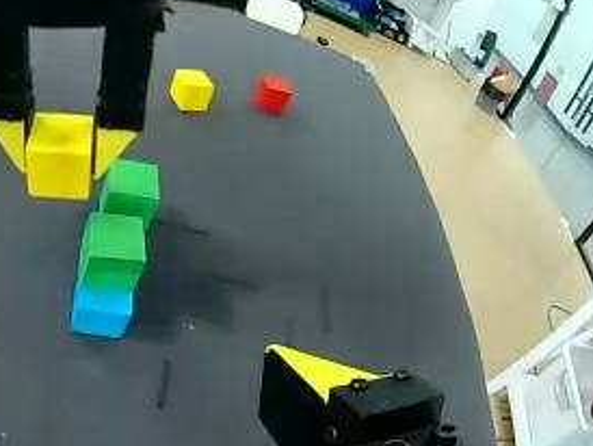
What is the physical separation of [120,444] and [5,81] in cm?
19.0

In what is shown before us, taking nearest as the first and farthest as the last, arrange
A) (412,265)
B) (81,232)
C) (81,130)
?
(81,130) → (81,232) → (412,265)

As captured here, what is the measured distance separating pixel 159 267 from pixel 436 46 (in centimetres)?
462.3

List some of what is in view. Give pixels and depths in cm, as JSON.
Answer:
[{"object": "blue cube", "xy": [100, 310], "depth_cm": 22.4}, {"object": "green cubes", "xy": [113, 247], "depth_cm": 21.7}, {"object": "held yellow cube", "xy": [59, 154], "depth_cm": 18.2}]

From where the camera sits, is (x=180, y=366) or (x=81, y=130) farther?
(x=180, y=366)

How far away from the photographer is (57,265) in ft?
0.840

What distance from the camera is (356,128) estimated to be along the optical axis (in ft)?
1.884

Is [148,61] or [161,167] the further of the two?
[161,167]

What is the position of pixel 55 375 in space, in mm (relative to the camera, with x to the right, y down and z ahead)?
(-123, 86, 212)

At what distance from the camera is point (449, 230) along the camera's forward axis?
6.925ft

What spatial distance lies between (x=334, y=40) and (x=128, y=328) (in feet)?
10.795

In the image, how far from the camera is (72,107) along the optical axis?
1.188 feet

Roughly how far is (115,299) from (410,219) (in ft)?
1.126

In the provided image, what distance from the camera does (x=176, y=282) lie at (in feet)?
0.966

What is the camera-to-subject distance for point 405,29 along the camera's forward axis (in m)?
4.011

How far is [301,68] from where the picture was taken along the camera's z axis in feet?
2.081

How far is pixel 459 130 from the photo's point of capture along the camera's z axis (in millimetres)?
3133

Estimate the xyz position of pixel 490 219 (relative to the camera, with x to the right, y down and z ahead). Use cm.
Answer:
(111.9, 0.1, 242.8)
